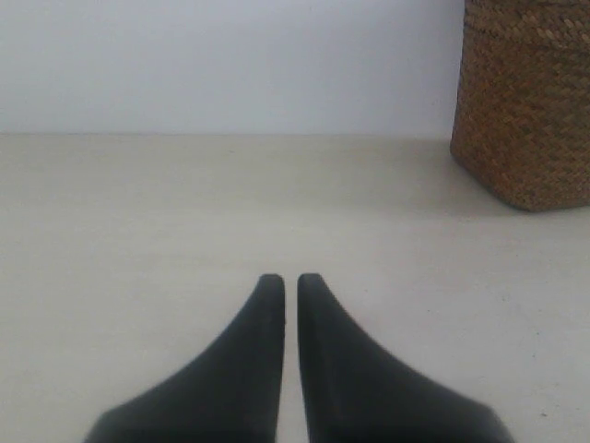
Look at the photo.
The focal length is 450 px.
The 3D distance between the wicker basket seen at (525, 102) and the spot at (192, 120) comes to 17.0 inches.
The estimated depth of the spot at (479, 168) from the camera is 20.1 inches.
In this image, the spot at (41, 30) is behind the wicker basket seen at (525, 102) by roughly 6.7 inches.
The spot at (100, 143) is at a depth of 25.1 inches.
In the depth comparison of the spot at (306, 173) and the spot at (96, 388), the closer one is the spot at (96, 388).
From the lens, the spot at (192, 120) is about 26.0 inches away.
